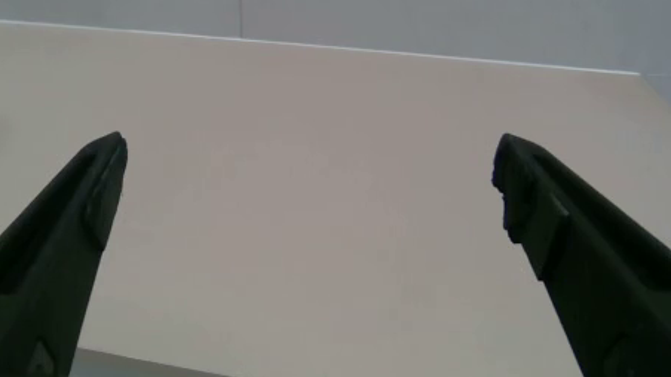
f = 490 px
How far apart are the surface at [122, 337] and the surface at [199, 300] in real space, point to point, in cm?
around 5.9 centimetres
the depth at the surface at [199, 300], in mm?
around 358 millimetres
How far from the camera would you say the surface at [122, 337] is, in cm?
around 33.0 centimetres
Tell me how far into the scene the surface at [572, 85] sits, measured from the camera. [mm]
around 685 millimetres
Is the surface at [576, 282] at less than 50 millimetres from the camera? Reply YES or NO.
NO
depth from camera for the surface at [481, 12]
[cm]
around 74.7 centimetres
